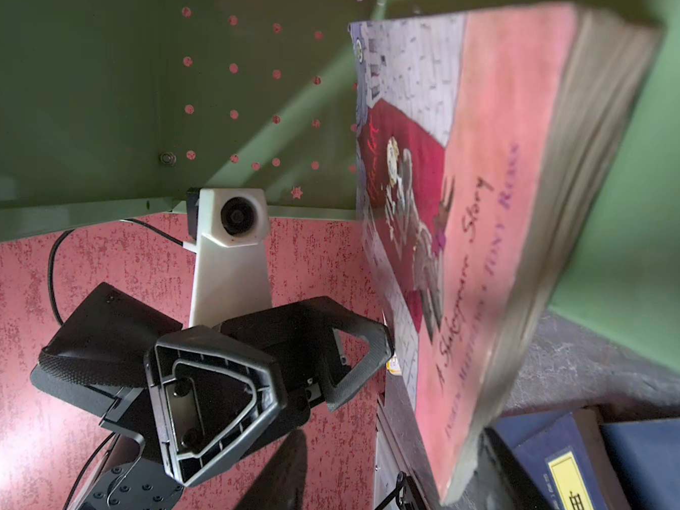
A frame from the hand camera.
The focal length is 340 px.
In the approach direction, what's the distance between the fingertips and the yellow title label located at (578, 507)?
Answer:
4.8 cm.
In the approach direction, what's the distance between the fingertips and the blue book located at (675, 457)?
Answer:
3.8 cm.
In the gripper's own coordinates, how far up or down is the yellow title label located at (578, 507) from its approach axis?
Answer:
Move the gripper 10.9 cm down.
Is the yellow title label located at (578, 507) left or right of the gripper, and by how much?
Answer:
Roughly 10.5 cm to the right.
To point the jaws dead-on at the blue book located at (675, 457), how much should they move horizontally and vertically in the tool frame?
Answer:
Go 13.0 cm to the right and 5.5 cm down.
